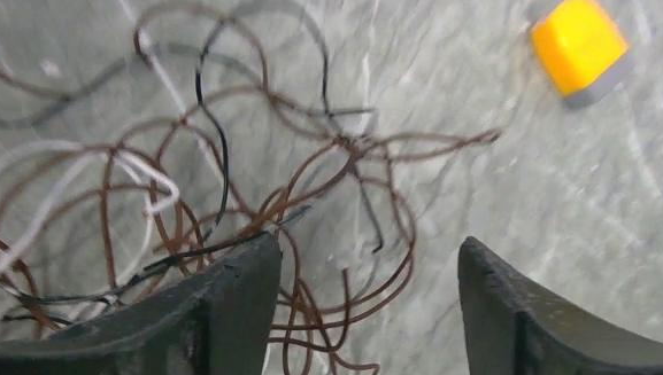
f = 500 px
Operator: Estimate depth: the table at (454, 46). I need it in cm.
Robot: 24.5 cm from the camera.
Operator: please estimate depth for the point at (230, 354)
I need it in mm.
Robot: 105 mm, roughly.
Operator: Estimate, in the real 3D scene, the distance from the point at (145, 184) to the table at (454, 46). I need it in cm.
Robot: My estimate is 15.7 cm.
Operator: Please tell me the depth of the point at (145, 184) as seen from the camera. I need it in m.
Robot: 0.193 m or so.
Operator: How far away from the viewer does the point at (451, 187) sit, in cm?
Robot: 23.2 cm.
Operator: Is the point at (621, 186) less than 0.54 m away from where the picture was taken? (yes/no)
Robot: yes
